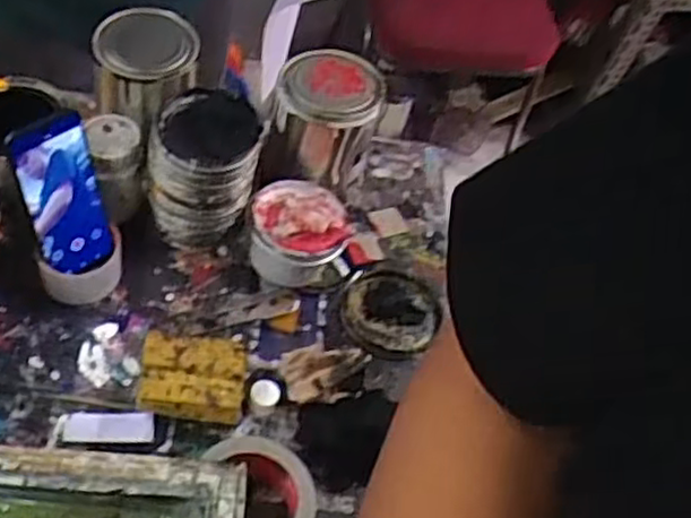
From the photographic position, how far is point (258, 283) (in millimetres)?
816

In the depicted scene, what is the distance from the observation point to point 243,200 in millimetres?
783

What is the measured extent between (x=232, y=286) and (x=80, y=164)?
0.202 metres

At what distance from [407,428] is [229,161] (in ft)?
1.289

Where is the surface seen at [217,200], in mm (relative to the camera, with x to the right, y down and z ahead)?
(-126, -56, 753)

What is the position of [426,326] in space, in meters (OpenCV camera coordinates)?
(0.077, 0.069, 0.832)

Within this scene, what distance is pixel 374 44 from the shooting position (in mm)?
1976

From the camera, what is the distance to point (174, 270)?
2.598ft

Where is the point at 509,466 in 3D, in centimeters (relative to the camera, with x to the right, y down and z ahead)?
(6.9, 9.2, 36.9)

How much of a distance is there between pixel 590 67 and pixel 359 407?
1.989m

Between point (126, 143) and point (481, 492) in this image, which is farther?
point (126, 143)

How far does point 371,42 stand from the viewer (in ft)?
6.448

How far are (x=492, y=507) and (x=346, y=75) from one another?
55.1 cm

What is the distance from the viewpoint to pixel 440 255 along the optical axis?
2.938 ft

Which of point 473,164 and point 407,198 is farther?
point 473,164

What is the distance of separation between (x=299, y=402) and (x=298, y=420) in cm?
2.5

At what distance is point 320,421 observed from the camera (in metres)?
0.726

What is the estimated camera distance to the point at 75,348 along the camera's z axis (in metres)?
0.709

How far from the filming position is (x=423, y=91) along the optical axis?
2.173 meters

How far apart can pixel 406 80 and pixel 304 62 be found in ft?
4.325

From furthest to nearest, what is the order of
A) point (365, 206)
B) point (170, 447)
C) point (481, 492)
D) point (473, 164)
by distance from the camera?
1. point (473, 164)
2. point (365, 206)
3. point (170, 447)
4. point (481, 492)

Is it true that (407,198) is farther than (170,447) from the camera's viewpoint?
Yes

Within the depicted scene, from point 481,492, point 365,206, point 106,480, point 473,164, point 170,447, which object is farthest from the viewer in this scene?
point 473,164
